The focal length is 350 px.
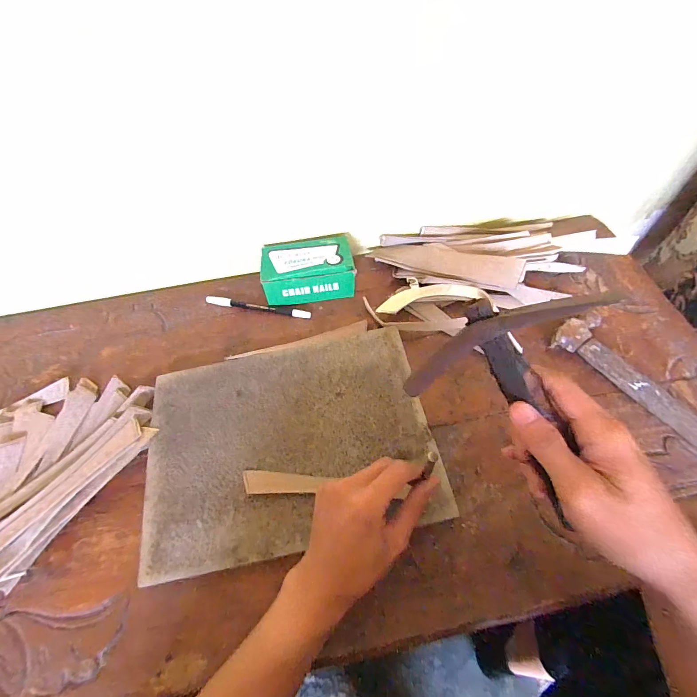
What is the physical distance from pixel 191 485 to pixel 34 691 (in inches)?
7.38

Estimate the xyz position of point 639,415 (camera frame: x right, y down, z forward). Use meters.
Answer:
(0.318, 0.074, 0.384)

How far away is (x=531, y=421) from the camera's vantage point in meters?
0.22

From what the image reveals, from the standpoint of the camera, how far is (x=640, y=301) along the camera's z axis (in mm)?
460

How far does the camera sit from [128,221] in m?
1.14

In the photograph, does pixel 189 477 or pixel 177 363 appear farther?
pixel 177 363

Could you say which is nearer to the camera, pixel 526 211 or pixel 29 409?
pixel 29 409

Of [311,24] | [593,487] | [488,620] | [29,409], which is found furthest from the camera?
[311,24]

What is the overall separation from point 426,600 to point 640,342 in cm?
39.3

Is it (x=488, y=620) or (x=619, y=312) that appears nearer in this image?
(x=488, y=620)

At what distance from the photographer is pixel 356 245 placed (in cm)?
53.1

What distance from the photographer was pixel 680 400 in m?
0.39

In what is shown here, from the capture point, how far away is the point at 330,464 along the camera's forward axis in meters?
0.35

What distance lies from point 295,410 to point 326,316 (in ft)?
0.46

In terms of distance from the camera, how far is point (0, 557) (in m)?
0.31

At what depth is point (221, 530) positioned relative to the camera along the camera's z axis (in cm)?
32.9

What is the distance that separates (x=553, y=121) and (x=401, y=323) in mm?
448

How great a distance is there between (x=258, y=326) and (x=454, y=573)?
13.83 inches

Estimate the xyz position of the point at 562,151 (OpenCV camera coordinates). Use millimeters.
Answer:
(364, -335, 595)

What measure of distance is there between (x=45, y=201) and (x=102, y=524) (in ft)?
3.64

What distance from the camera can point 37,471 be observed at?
36.8cm

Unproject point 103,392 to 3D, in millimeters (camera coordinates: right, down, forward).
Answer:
(-289, 51, 412)

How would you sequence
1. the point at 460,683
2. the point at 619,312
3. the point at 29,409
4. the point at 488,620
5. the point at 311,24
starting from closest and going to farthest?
the point at 488,620, the point at 29,409, the point at 619,312, the point at 460,683, the point at 311,24
